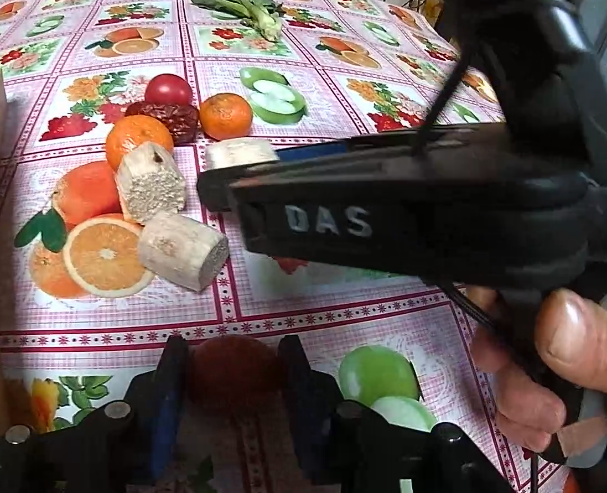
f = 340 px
what depth is the spot at pixel (x=173, y=57) at
(Unit: millimeters)
256
Can you tell how far the spot at pixel (x=256, y=185) is from the camera? (Unit: millimeters)
77
Which is farther from the spot the photo was taken from, the spot at pixel (x=194, y=445) or the spot at pixel (x=330, y=285)?
spot at pixel (x=330, y=285)
